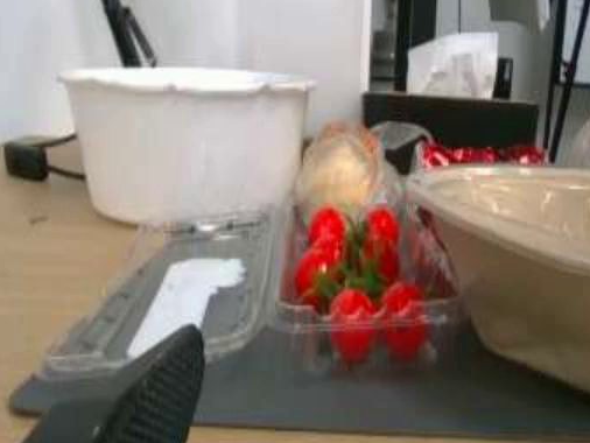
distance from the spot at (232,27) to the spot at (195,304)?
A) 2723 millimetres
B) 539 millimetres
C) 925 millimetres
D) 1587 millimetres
B
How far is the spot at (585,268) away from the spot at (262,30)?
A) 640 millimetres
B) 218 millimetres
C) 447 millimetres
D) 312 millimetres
A
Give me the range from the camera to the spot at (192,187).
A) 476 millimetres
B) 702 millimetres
A
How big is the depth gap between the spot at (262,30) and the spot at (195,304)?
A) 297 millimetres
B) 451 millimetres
B
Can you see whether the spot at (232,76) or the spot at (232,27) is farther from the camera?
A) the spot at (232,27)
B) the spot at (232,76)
A
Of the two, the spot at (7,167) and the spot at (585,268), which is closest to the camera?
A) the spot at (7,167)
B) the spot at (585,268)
B
